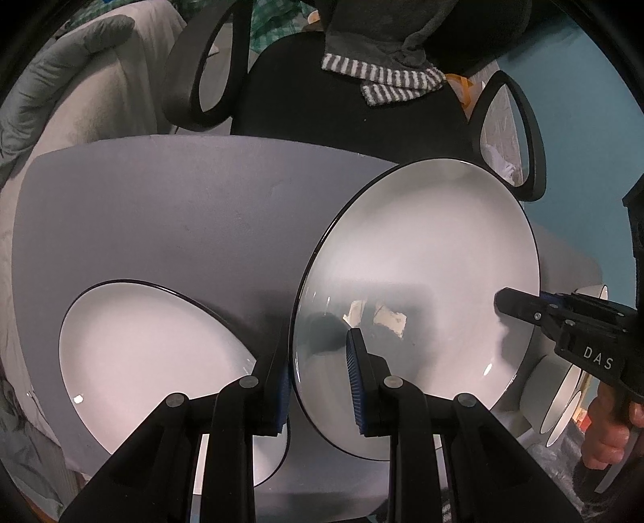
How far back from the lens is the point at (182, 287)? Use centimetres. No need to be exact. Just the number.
14

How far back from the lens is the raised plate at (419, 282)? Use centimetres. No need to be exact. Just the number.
14

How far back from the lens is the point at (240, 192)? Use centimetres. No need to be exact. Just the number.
14

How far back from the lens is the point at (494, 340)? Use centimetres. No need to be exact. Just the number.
14

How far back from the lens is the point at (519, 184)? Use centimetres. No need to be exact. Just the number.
54

